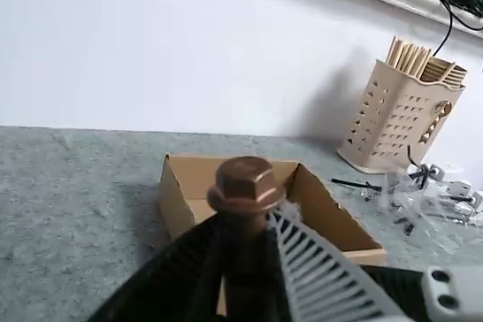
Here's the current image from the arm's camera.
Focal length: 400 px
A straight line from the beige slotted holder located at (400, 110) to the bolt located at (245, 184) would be 617 millimetres long.
